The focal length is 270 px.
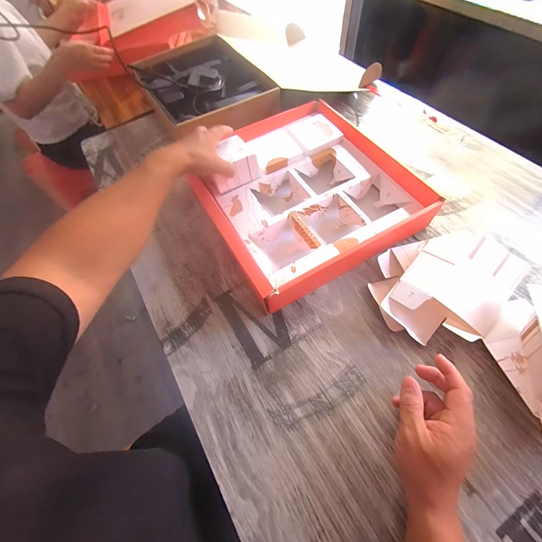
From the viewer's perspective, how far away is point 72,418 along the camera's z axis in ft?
3.465

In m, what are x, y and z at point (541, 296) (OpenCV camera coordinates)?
(0.404, 0.039, 0.405)

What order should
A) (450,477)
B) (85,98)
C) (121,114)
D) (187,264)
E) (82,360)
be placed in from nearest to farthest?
(450,477) < (187,264) < (121,114) < (85,98) < (82,360)

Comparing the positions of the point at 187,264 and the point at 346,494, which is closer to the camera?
the point at 346,494

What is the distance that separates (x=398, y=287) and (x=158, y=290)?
39.4 centimetres

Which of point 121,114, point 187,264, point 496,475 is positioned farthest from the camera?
point 121,114

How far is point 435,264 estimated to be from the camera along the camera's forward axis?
16.02 inches

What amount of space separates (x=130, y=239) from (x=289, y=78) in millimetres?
697

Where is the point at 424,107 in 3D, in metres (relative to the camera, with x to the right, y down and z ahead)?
(0.391, -0.419, 0.692)

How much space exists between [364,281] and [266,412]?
25.0cm

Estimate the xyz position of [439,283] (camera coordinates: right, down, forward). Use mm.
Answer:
(246, 18, 396)

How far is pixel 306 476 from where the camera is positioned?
0.328 meters

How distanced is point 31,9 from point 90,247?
6.020 ft

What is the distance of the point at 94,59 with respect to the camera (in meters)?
0.799

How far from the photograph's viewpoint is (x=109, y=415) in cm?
105.7

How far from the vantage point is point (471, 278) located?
39.5cm

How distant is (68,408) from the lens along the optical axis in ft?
3.534

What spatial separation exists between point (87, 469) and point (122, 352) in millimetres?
1083

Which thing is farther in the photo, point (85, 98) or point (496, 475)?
point (85, 98)

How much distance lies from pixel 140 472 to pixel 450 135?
83.8cm

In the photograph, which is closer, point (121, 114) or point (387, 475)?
point (387, 475)

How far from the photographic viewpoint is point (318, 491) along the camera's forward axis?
0.320m

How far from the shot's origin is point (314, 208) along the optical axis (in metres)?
0.493
